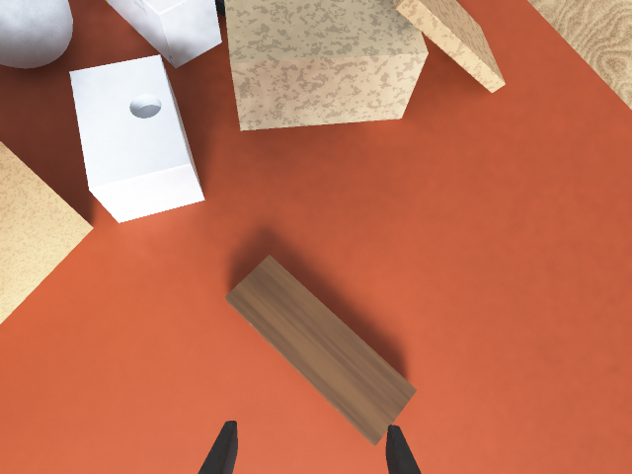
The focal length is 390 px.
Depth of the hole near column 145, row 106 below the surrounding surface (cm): 0.7 centimeters
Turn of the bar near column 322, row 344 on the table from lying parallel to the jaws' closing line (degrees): 41°
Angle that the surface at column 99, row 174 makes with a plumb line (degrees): 90°
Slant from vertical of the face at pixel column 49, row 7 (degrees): 15°
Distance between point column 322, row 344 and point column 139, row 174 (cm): 10.8 centimeters
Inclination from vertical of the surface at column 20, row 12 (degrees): 26°
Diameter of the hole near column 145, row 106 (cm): 1.4 centimeters
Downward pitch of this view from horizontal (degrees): 66°
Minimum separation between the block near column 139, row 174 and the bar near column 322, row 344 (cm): 4.8 centimeters
